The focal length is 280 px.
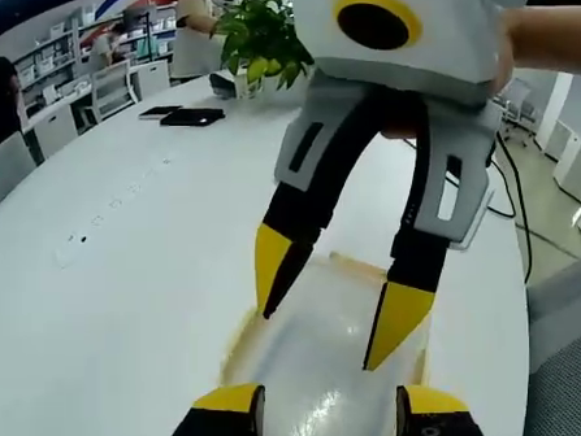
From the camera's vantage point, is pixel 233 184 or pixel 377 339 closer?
pixel 377 339

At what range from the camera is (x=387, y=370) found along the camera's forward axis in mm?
194

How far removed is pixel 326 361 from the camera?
204 millimetres

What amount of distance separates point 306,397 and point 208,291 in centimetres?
13.9

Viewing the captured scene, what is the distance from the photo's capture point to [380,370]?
0.640 ft

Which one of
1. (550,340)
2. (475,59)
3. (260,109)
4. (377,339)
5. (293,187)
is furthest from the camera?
(260,109)

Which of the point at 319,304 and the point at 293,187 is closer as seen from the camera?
the point at 293,187

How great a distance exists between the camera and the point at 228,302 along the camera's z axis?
250 millimetres

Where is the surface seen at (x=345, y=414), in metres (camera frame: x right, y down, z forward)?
(0.038, 0.149, 0.168)

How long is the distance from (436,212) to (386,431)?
0.177 meters

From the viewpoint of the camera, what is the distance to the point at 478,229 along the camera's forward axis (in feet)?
1.091

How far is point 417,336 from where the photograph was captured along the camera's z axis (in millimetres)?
216

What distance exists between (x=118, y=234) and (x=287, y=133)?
1.020 feet

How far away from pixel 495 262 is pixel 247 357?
0.322 m

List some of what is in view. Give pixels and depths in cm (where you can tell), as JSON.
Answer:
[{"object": "plant", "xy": [260, 40], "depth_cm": 54.1}, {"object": "white worktop", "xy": [89, 328]}]

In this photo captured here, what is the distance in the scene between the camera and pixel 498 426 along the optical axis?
0.135 m

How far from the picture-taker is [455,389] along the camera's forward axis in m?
0.172

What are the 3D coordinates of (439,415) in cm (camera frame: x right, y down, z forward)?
(4.6, 6.2, 6.1)
